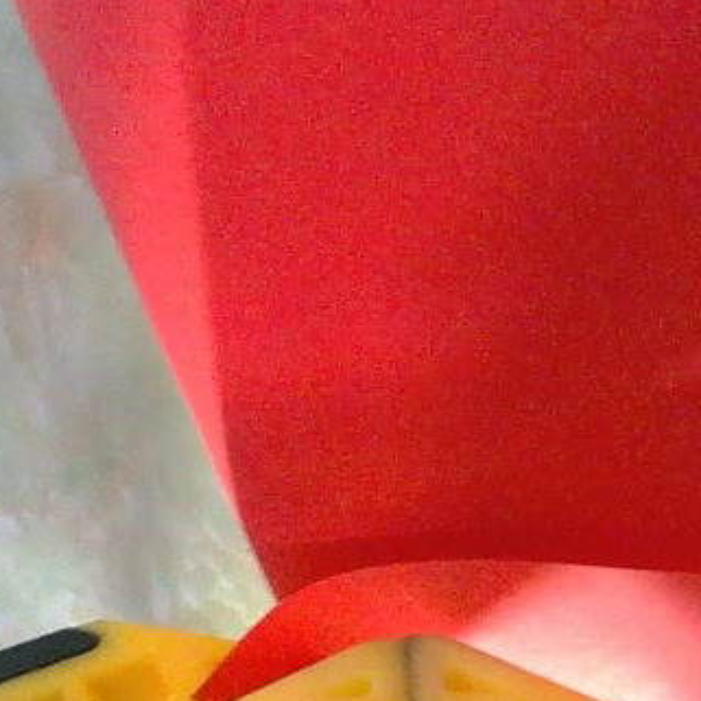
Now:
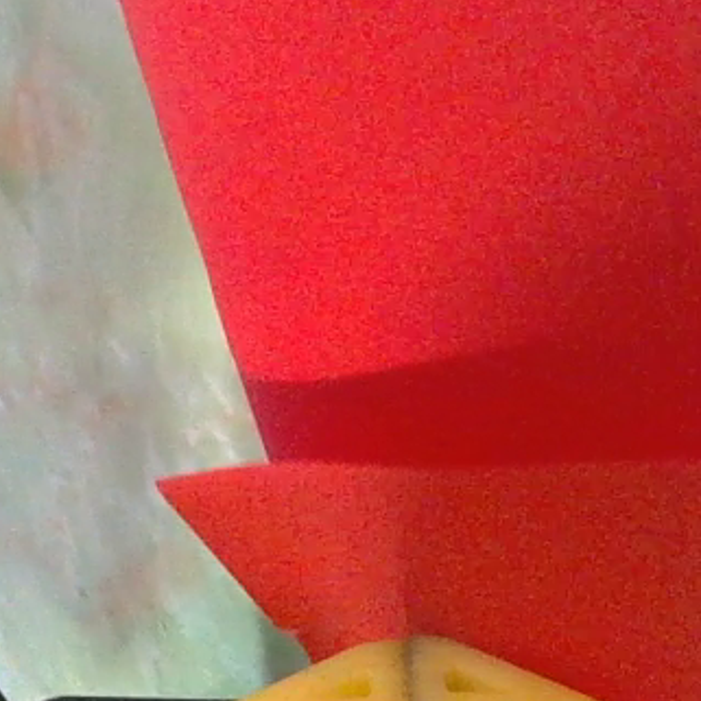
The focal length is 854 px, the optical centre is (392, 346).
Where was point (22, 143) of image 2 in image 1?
[27, 306]
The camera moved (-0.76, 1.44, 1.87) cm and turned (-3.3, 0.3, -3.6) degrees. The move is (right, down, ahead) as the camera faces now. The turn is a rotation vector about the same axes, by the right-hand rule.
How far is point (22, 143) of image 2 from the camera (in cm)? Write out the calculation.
Same point in image 1: (27, 306)
Lens distortion: small
With the camera's turn undone = (27, 306) rotated by (3.3, -0.3, 3.6) degrees = (25, 233)
Shift in y = 233 - 143 = 90 px
Pixels from centre = 233 - 346 = -113 px
Depth = (focal length · move down - pixels from centre · move ahead) / shift = (854 · 1.44 - (-113) · 1.87) / 90 = (1229.76 - (-211.31)) / 90 = 1441.07 / 90 = 16.0 cm
